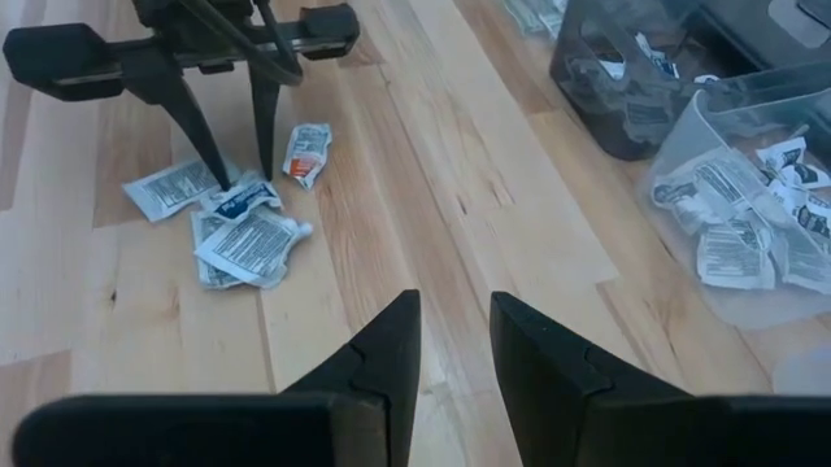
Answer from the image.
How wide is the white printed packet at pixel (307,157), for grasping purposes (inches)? Approximately 1.1 inches.
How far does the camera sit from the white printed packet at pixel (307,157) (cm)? It's roughly 28.8 centimeters from the lens.
